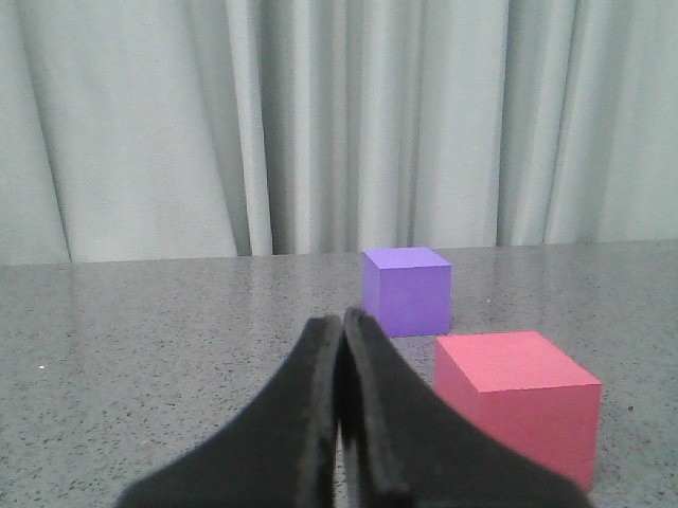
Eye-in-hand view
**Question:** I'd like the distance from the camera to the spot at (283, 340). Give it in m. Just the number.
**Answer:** 0.422

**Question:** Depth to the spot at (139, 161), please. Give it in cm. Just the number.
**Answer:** 62.9

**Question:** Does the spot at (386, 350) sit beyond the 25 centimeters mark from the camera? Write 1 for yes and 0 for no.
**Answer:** 0

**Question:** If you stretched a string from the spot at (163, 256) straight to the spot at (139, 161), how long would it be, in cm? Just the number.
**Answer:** 12.2

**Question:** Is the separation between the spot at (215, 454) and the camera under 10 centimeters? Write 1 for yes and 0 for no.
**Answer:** 1

